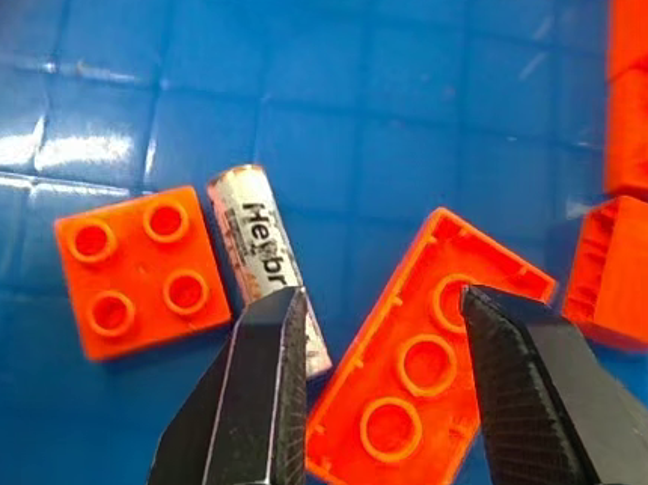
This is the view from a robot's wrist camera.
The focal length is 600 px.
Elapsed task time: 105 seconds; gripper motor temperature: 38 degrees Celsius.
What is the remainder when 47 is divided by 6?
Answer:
The remainder is 5.
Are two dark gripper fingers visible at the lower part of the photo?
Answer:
Yes, both are visible.
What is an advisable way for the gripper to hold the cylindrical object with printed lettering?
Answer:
Gently, across its narrow sides
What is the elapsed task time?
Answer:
105 seconds
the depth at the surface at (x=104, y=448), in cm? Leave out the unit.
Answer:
12.5
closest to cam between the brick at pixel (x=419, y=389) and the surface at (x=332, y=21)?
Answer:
brick at pixel (x=419, y=389)
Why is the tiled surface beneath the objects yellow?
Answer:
The tiled surface is not yellow; it is blue.
